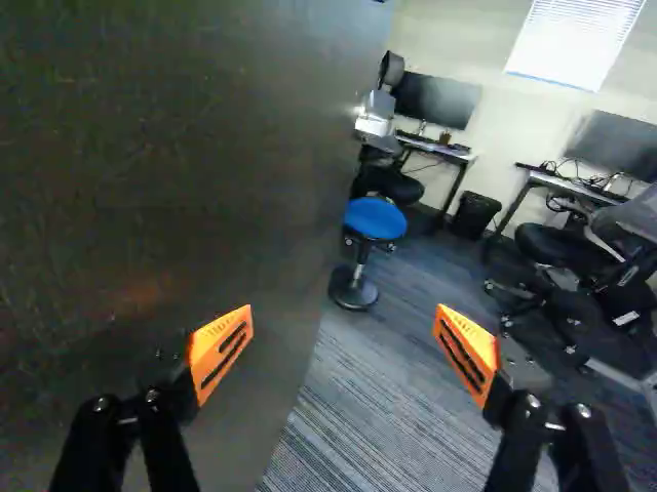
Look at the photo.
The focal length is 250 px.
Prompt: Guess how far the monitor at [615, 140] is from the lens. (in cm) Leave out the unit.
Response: 173.6

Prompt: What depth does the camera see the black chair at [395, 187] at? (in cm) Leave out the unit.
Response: 175.1

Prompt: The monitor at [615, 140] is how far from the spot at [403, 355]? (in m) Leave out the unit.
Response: 2.245

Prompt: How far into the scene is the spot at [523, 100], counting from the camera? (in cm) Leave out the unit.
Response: 202.5

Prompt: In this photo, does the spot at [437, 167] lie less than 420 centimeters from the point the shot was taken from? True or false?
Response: true

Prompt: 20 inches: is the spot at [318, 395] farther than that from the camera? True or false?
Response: true

